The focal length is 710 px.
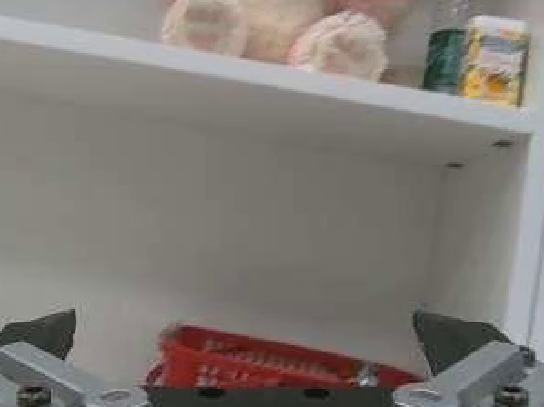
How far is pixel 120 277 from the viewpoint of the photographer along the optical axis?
29.96 inches

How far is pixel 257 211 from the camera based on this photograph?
0.771m

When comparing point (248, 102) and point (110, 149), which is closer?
point (248, 102)

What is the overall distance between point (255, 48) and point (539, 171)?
25.5cm

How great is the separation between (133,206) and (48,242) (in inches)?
3.98

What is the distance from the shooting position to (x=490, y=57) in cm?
57.7

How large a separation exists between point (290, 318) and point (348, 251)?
0.094 metres

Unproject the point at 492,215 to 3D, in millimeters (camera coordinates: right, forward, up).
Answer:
(178, 600, -9)

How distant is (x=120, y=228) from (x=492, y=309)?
390 mm

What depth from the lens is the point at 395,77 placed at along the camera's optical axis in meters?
0.743

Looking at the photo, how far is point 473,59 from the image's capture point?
579 millimetres

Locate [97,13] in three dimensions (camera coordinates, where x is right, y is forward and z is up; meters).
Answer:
(-0.197, 0.781, 0.215)

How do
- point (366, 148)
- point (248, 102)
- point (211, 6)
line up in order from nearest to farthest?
point (211, 6), point (248, 102), point (366, 148)

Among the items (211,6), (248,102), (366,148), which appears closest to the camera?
(211,6)

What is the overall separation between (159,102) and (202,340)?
0.246 metres

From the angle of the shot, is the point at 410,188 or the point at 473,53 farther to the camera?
the point at 410,188

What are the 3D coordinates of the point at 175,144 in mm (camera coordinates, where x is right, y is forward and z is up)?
(-106, 772, 65)

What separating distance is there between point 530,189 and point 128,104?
1.288 ft

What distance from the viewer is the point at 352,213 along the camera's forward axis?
77.4 cm

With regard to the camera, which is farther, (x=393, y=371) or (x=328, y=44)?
(x=393, y=371)

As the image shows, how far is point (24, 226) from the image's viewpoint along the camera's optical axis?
2.495 ft

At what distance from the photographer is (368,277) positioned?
771mm

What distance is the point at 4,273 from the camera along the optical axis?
2.482 ft
